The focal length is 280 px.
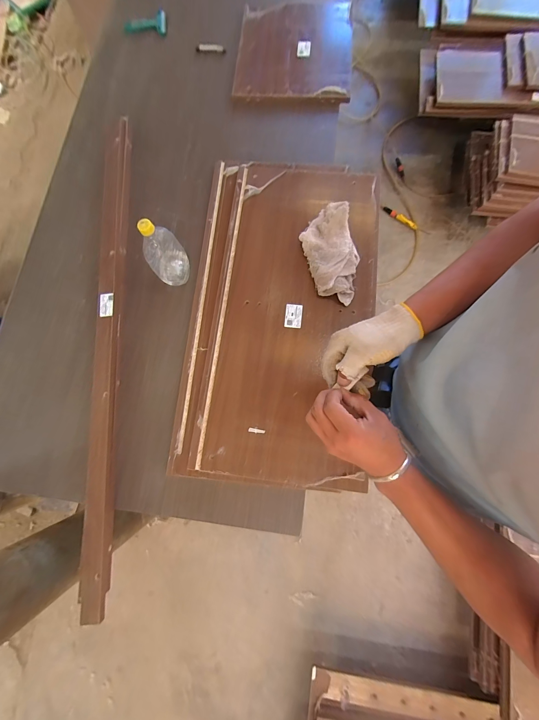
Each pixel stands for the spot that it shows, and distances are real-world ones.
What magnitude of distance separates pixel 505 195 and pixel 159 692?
2335 millimetres

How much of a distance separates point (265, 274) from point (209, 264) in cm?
15.2

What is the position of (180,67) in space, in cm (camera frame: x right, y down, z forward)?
(-28.1, -92.0, 88.3)

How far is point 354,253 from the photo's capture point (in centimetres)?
69.0

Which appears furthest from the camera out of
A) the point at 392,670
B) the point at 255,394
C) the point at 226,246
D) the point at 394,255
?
the point at 394,255

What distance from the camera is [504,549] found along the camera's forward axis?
0.32 m

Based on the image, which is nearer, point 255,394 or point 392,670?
point 255,394

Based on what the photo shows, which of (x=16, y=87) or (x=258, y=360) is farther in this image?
(x=16, y=87)

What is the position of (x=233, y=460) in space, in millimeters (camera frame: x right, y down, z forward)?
(-79, 224, 624)

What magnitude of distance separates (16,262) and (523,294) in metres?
2.04

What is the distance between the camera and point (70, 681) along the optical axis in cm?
108.7

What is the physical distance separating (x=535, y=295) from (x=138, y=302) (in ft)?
2.43

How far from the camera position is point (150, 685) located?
3.537ft

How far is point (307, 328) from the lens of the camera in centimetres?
68.1

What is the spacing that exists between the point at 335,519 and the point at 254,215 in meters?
1.21

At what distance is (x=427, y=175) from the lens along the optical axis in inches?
59.93

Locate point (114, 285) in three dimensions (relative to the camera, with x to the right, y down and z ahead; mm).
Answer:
(-391, -187, 706)

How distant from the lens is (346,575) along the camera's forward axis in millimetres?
1156

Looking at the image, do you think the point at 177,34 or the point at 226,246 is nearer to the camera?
the point at 226,246

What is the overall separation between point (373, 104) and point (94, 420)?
2.07 meters

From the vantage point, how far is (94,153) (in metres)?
0.79

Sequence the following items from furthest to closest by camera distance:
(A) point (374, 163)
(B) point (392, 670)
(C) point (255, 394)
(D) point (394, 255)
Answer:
(A) point (374, 163)
(D) point (394, 255)
(B) point (392, 670)
(C) point (255, 394)

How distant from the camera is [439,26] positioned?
128.4cm
